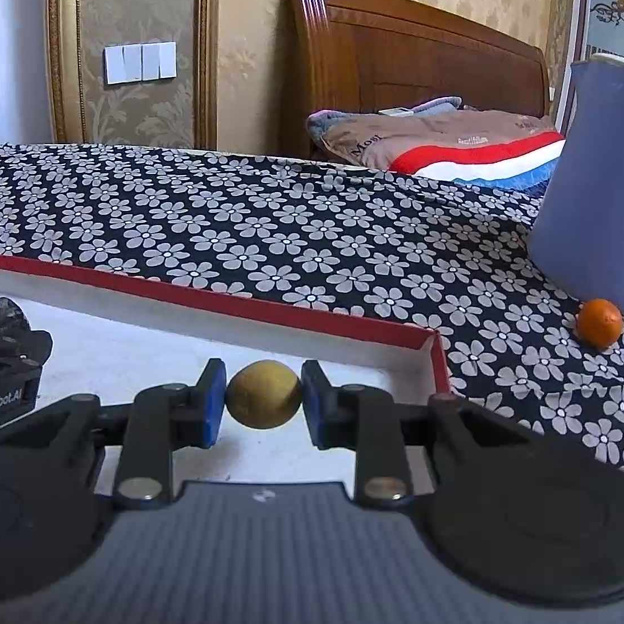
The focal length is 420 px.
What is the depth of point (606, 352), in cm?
25.5
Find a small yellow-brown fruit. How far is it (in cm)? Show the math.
Position in the image: (265, 395)
Edges: (264, 359), (264, 430)
Span in the image = 430 - 359 = 71 px
True span ≈ 2.4 cm
Distance = focal length · true span / span in the image = 420 · 2.4 / 71 = 14.2 cm
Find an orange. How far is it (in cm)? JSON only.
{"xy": [601, 324], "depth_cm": 25.2}
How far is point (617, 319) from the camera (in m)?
0.246
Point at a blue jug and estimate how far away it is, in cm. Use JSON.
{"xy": [612, 181], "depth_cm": 27.6}
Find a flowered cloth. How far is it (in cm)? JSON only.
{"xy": [219, 226], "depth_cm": 39.4}
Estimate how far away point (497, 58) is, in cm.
152.7
